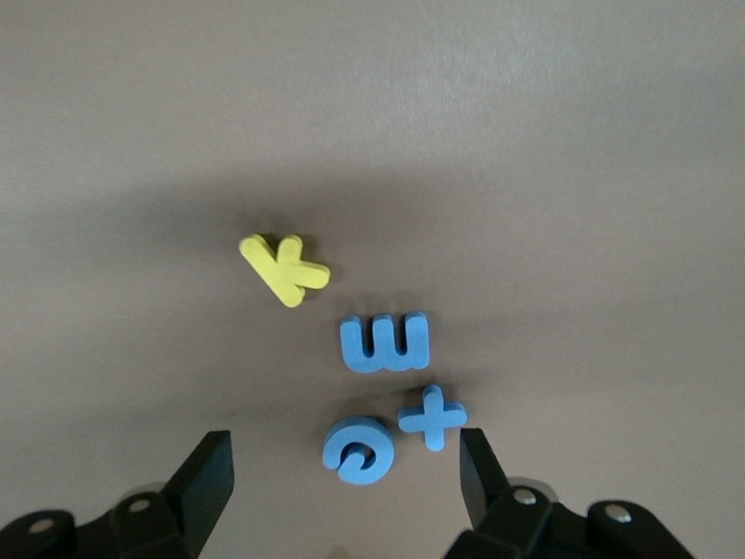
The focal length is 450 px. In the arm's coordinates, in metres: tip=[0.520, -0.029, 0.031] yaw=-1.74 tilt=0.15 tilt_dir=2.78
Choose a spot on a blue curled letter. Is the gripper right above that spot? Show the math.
Blue curled letter: pixel (357, 447)
Spot straight below the gripper: (352, 392)
Error right in the picture: about 0.002 m
Error up in the picture: about -0.026 m
Picture right, in the arm's axes = (cos(yaw), sin(yaw)) = (cos(-1.74), sin(-1.74)) = (-0.168, -0.986)
Picture up, in the arm's axes = (-sin(yaw), cos(yaw)) = (0.986, -0.168)
Move = error right * picture right + error up * picture up = 0.002 * (-0.168, -0.986) + (-0.026) * (0.986, -0.168) = (-0.026, 0.002) m
Goal = tip + move = (0.520, -0.029) + (-0.026, 0.002) = (0.494, -0.027) m
Distance to move = sqrt((-0.026)^2 + 0.002^2) = 0.026 m
Lined up (within 0.02 m)? 0.026 >= 0.02, so no
